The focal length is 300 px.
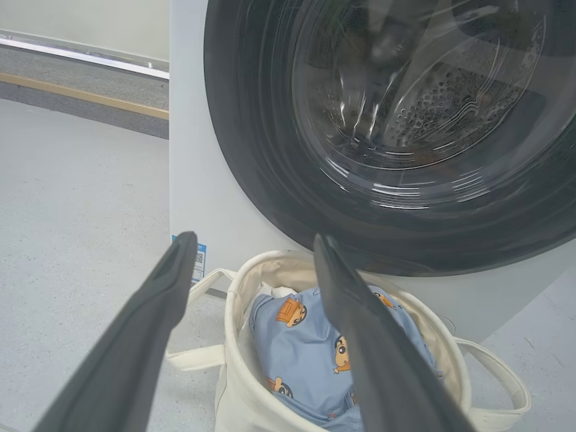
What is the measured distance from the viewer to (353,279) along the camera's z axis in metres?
0.086

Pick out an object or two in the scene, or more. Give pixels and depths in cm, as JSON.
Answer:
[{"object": "washing machine door", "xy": [252, 150], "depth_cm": 36.9}, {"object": "white washing machine", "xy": [192, 180], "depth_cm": 44.0}]

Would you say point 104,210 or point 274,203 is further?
point 104,210

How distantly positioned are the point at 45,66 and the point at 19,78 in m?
0.156

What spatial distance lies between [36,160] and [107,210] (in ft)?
1.124

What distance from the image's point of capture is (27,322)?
18.19 inches

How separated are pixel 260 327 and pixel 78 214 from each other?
0.581 metres

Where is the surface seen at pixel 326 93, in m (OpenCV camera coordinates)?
(0.048, -0.154, 0.377)

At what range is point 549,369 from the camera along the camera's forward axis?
67.3cm

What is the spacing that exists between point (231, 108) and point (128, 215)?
21.05 inches

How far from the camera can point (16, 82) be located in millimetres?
1022

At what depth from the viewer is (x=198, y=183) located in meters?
0.443

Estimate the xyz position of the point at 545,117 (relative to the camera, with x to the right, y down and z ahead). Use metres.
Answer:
(0.287, -0.111, 0.342)

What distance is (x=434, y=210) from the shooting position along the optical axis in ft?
1.288

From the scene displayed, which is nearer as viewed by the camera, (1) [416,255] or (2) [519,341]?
(1) [416,255]

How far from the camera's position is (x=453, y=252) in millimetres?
392

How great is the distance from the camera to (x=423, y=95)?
14.86 inches

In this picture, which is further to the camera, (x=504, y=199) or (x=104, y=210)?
(x=104, y=210)
